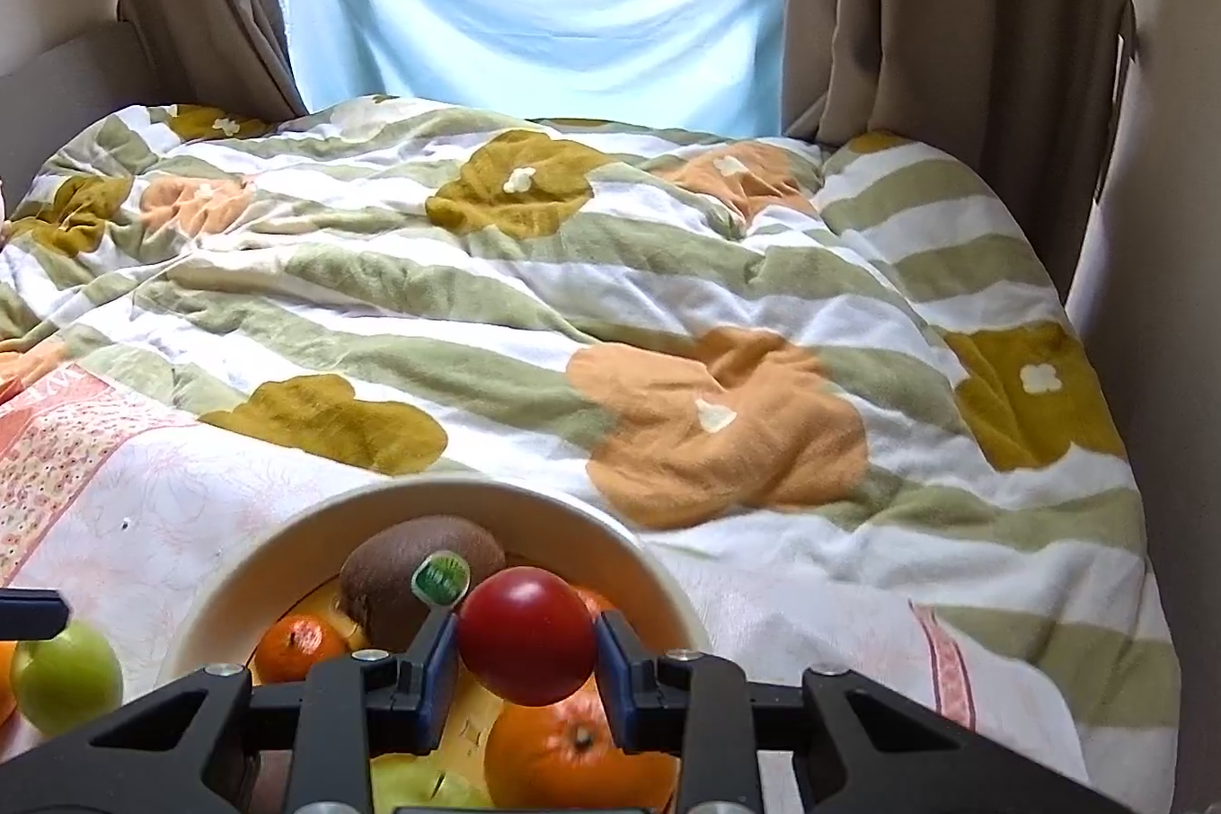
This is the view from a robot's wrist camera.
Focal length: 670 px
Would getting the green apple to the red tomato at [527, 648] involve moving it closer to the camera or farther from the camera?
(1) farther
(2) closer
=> (2)
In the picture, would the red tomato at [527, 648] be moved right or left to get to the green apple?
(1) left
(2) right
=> (1)
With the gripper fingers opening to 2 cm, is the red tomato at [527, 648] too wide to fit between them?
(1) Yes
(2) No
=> (1)
